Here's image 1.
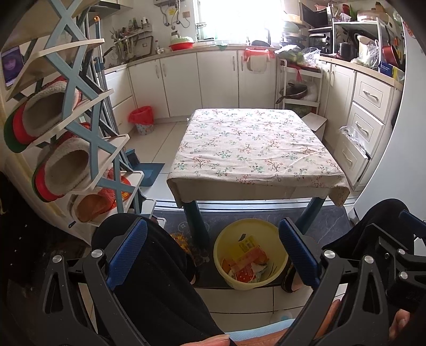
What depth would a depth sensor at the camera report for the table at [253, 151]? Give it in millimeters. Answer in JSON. {"value_mm": 475}
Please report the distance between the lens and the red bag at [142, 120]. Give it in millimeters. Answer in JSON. {"value_mm": 1460}
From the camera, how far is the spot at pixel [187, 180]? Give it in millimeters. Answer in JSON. {"value_mm": 405}
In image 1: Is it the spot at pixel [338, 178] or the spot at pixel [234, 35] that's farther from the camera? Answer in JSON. {"value": "spot at pixel [234, 35]"}
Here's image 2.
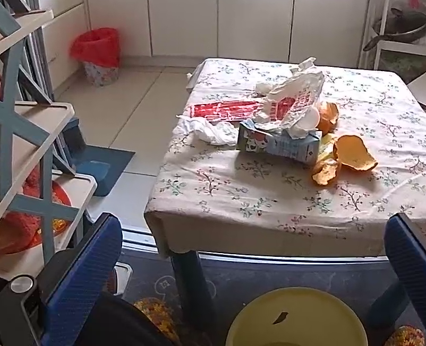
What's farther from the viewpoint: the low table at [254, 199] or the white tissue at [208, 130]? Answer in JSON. {"value": "white tissue"}
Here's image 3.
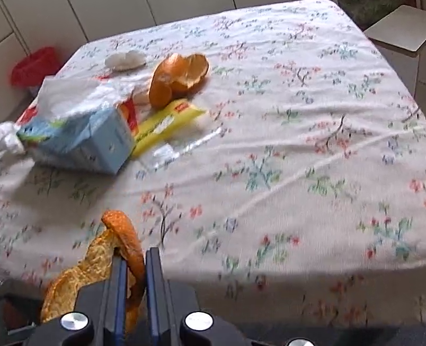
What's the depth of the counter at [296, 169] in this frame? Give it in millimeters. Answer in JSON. {"value_mm": 234}
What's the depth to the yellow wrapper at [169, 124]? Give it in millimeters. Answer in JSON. {"value_mm": 298}
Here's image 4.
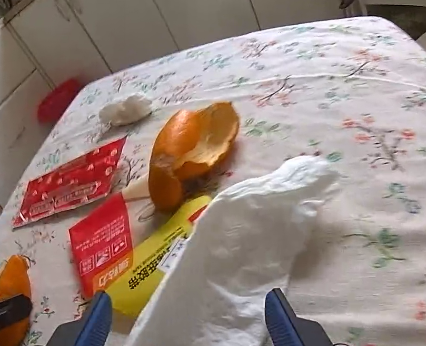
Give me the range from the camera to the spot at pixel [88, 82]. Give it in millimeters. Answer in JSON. {"value_mm": 1392}
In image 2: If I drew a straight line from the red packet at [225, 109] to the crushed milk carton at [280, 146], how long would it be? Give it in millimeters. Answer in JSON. {"value_mm": 176}
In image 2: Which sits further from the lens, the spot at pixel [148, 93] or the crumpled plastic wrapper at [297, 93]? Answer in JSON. {"value": "spot at pixel [148, 93]"}
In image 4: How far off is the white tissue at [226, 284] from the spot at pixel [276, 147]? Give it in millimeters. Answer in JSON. {"value_mm": 111}
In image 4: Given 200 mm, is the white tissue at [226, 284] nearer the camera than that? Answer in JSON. {"value": true}
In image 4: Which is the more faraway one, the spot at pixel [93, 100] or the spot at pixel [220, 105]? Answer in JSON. {"value": "spot at pixel [93, 100]"}
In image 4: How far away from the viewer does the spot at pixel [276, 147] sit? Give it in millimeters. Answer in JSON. {"value_mm": 204}
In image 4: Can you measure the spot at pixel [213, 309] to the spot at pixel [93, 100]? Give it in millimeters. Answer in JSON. {"value_mm": 373}
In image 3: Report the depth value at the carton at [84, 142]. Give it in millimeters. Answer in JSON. {"value_mm": 248}
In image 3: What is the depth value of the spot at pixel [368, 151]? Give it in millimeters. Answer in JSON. {"value_mm": 229}
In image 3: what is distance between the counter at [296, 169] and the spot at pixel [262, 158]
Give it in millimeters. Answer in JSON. {"value_mm": 30}
